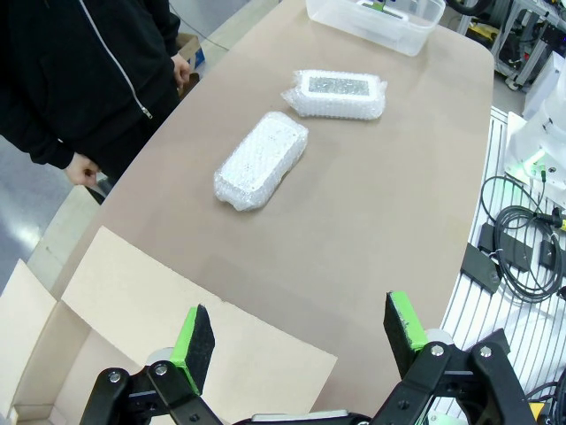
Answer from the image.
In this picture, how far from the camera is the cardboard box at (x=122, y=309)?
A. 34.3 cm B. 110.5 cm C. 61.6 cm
A
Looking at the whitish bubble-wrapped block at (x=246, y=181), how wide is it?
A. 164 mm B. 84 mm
B
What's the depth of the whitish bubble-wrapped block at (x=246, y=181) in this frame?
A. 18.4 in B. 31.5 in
A
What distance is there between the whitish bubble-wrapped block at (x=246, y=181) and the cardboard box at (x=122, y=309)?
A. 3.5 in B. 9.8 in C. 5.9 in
B
